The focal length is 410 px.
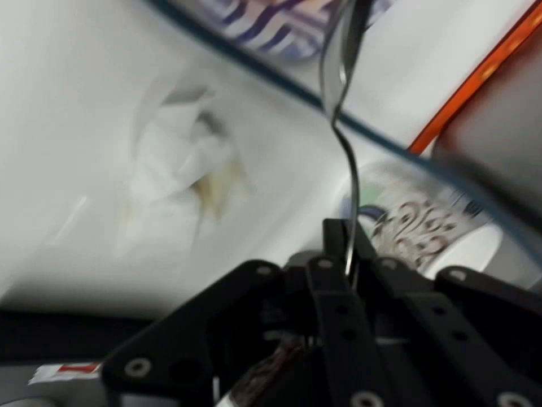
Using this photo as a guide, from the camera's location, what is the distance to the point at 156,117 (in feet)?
0.712

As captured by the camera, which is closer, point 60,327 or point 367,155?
point 60,327

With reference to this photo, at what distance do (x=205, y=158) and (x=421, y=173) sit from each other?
0.634 ft

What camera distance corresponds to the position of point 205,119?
0.254 meters

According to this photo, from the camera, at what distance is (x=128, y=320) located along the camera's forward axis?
1.044ft

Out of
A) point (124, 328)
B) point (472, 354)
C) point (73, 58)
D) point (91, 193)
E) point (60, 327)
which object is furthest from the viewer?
point (124, 328)

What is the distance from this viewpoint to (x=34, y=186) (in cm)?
22.2

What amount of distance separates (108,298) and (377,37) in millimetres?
268

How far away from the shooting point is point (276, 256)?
0.382 metres

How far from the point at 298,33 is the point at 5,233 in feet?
0.639

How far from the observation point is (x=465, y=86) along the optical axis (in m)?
0.367

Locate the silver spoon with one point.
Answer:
[338, 79]

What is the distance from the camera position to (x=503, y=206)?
392 mm

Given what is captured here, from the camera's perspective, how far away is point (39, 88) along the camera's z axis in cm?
19.5

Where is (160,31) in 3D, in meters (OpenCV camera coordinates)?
(-0.056, -0.087, 0.209)

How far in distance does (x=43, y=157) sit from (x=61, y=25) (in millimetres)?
69

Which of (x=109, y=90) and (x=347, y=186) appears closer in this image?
(x=109, y=90)

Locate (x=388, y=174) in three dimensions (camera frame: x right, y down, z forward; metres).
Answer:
(0.099, -0.025, 0.352)
